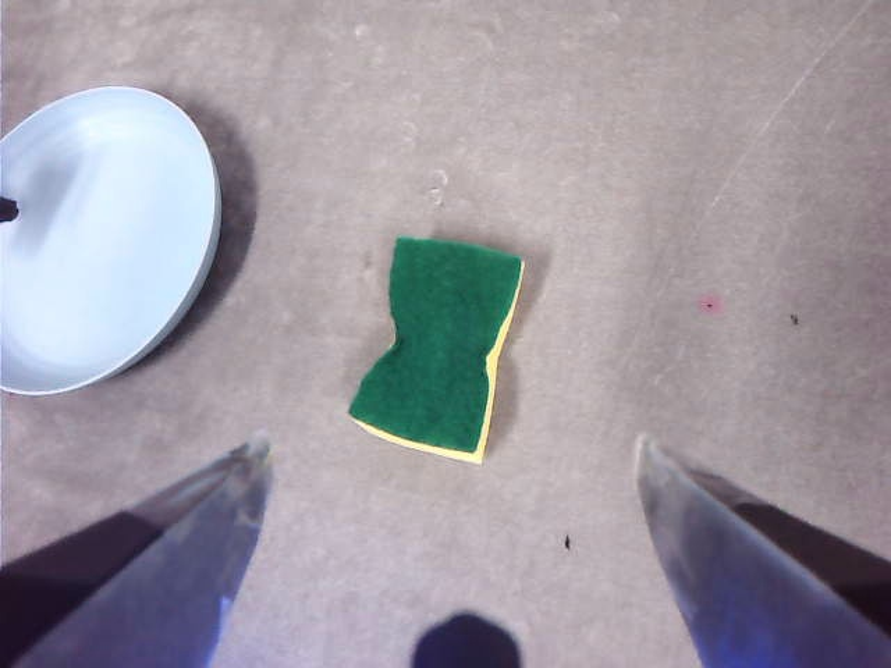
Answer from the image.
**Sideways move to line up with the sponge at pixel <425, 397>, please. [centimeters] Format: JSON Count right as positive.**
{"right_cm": -1.4}

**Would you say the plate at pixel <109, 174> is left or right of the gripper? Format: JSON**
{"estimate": "left"}

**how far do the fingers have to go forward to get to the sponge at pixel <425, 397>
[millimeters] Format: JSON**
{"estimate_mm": 149}

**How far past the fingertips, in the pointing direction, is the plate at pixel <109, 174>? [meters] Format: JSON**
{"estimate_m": 0.308}

